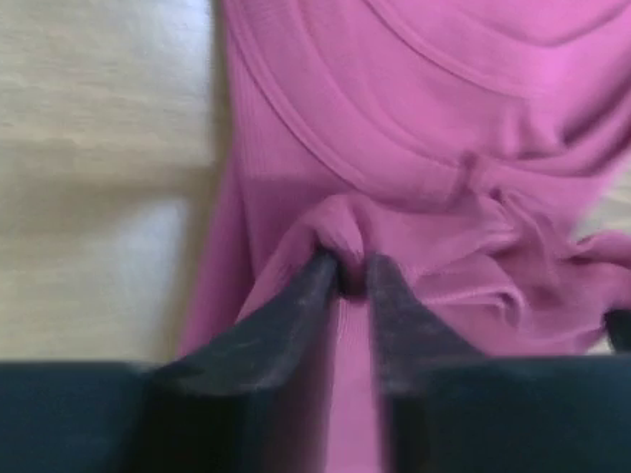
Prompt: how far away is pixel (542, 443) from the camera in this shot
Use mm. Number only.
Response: 35

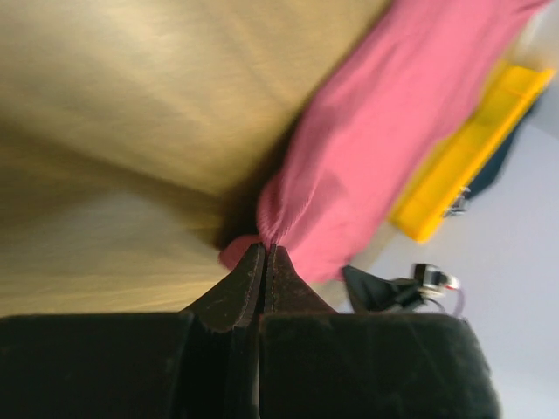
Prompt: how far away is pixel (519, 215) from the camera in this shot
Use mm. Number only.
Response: 781

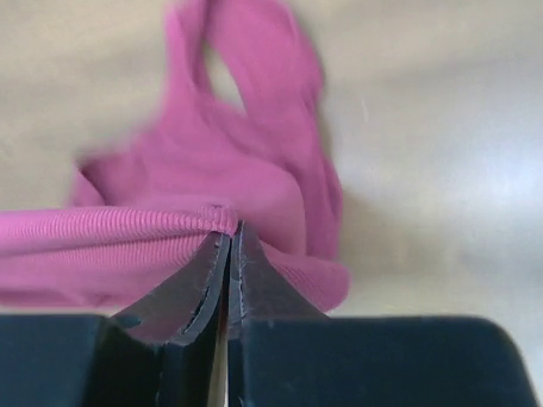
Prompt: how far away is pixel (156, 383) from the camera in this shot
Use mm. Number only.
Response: 50

